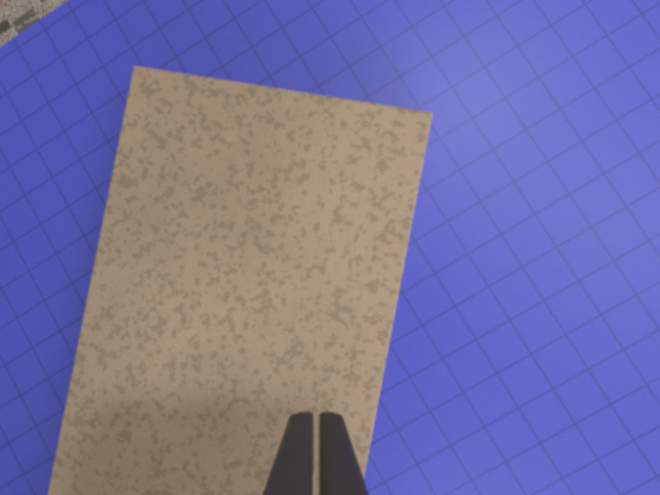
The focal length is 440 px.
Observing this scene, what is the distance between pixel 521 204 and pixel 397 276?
54 mm

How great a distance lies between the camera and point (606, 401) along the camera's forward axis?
146 mm

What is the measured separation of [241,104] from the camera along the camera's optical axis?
12.8 cm

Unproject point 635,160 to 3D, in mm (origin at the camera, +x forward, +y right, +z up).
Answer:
(143, 98, 28)

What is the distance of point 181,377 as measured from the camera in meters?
0.131

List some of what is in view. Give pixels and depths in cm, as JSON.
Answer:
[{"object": "box", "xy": [229, 305], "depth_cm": 13.0}]

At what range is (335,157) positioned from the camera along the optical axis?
0.413 ft

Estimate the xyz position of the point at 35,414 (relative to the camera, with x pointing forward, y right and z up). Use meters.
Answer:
(0.163, -0.108, -0.060)

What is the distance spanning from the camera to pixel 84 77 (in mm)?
158

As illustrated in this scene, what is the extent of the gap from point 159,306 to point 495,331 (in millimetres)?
107

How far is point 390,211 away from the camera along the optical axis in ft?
0.410

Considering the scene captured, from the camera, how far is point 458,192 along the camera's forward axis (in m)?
0.148

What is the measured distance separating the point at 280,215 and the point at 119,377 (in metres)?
0.068

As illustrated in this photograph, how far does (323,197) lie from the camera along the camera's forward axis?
127 millimetres
